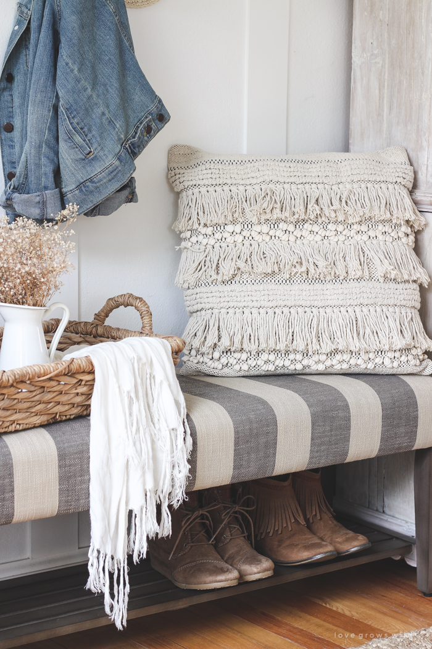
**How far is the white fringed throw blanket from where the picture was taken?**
1.62 meters

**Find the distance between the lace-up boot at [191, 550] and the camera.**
1.95 meters

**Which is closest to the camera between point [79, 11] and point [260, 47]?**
Point [79, 11]

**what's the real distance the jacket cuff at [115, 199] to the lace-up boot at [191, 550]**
0.75 meters

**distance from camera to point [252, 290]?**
2.08 meters

